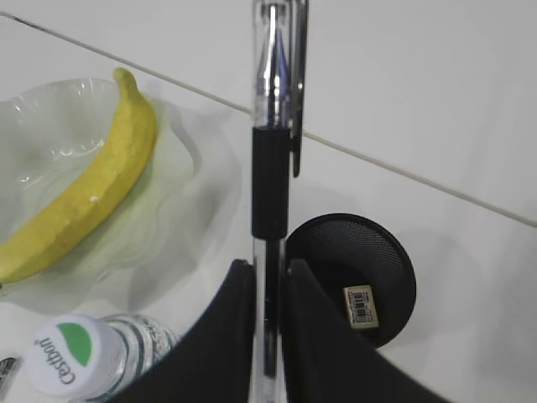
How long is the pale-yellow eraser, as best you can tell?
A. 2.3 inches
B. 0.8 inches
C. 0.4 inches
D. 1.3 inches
D
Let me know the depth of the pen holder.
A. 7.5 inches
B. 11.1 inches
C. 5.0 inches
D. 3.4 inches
B
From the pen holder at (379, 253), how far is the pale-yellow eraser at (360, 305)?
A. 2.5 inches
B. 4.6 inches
A
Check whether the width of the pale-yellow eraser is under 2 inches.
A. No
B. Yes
B
